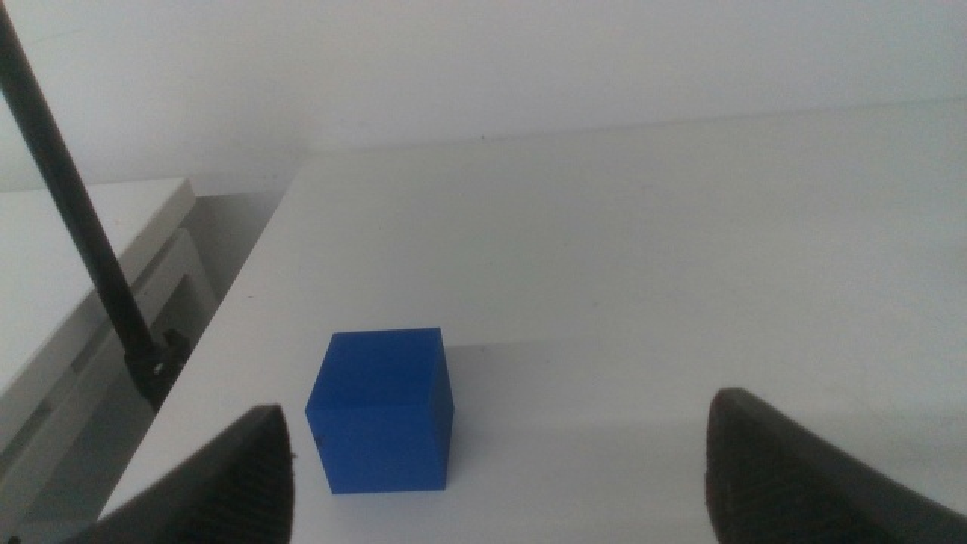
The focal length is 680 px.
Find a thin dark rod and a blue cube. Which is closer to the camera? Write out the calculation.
Thin dark rod: at (83, 227), depth ≈ 39.8 cm
Blue cube: at (383, 408), depth ≈ 25.1 cm
Compare the depths: 25.1 < 39.8
Answer: blue cube
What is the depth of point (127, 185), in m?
0.578
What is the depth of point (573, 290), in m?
0.396
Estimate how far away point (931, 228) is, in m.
0.415
